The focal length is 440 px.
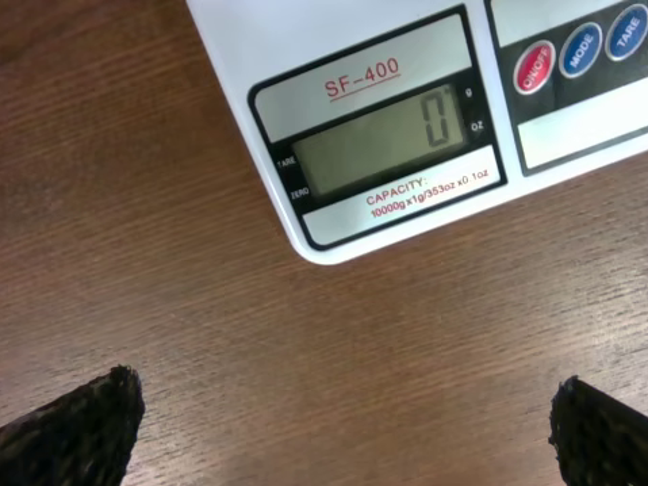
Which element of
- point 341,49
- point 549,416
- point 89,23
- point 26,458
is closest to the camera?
point 26,458

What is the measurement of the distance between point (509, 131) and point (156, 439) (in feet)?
0.591

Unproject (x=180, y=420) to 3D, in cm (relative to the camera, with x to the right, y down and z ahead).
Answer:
(-5.8, 7.3, 18.3)

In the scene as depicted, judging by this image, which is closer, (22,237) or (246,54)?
(246,54)

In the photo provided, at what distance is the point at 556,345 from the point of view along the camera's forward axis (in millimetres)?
168

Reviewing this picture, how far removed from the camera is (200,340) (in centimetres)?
17.5

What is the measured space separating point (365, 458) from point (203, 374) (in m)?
0.076

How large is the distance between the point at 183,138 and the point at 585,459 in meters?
0.147

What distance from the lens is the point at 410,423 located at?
0.179 m

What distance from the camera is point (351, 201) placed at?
5.60 inches

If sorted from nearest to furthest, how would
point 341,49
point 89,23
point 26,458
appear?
point 26,458, point 341,49, point 89,23

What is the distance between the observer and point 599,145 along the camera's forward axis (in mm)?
136

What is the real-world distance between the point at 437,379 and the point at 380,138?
0.099m

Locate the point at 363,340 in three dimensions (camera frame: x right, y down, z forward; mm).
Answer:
(16, 38, 171)

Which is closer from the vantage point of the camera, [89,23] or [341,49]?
[341,49]

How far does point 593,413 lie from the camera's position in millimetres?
79

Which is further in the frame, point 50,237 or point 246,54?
point 50,237

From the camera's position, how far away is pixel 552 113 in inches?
5.21

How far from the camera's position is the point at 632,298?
0.162 meters

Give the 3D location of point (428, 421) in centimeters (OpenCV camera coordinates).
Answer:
(4.3, 7.4, 17.8)

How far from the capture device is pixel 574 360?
169mm

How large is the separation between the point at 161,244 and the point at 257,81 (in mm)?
72
